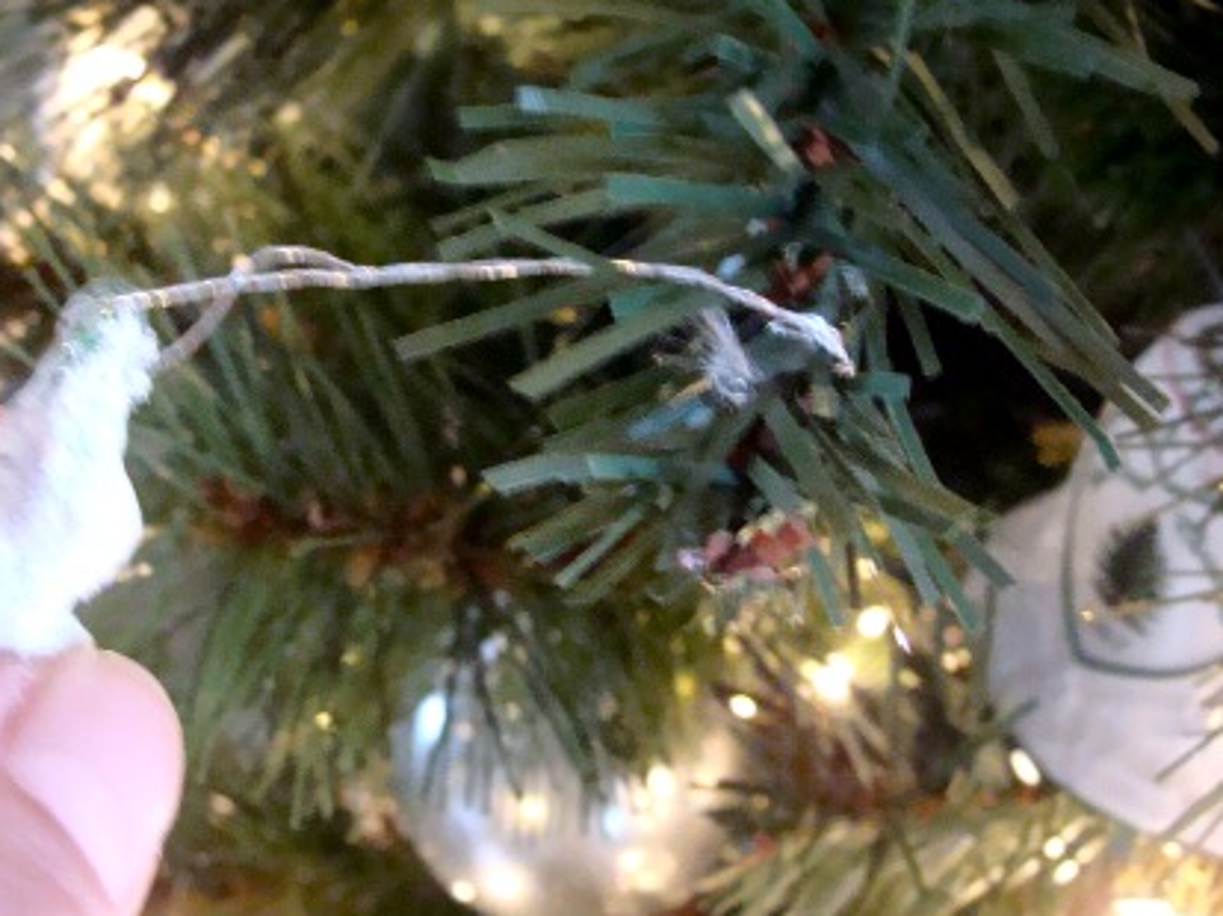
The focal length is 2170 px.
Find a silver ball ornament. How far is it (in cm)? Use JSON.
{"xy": [550, 819], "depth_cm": 32.9}
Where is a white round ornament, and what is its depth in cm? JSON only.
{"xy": [1171, 639], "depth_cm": 28.6}
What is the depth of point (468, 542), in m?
0.292
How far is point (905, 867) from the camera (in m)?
0.325
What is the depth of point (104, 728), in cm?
22.4
